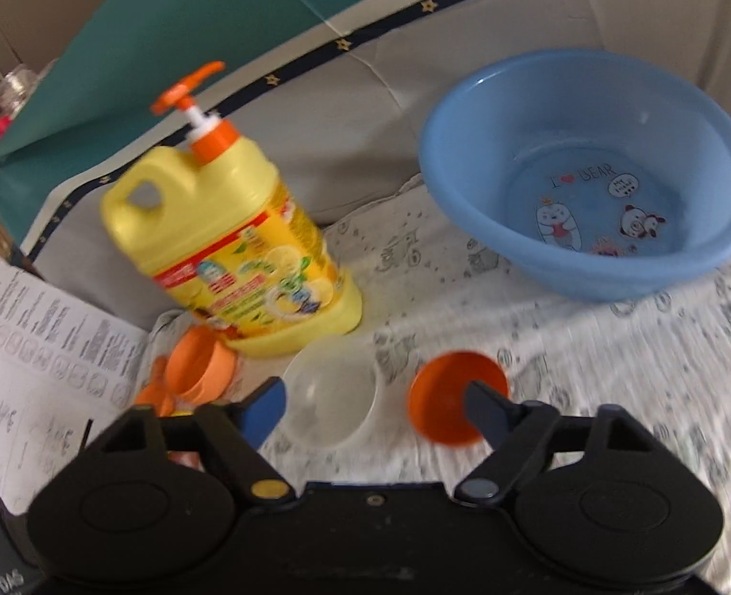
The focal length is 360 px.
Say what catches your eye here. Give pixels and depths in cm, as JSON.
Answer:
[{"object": "detergent jug", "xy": [235, 260], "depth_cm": 25.4}]

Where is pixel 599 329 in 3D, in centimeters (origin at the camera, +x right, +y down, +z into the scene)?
(16.9, 2.3, 21.8)

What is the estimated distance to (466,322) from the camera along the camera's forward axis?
0.907ft

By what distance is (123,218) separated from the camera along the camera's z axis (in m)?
0.249

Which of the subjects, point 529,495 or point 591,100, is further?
point 591,100

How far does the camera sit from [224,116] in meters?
0.363

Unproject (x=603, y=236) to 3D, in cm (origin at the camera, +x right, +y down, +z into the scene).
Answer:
(20.3, -5.3, 25.3)

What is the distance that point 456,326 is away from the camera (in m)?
0.278

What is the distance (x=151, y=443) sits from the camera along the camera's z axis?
67 millimetres

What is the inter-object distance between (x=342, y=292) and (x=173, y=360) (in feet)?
0.793

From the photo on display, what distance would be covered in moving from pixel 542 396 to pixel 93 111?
1.915ft

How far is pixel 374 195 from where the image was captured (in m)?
0.385

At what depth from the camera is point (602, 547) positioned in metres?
0.035

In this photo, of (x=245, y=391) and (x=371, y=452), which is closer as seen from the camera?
(x=371, y=452)

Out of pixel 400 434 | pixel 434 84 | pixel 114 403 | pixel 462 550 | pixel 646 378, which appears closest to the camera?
pixel 462 550

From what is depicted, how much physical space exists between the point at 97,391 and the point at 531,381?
634 mm

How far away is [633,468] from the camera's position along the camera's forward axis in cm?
5.0

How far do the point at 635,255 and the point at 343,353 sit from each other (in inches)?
10.55
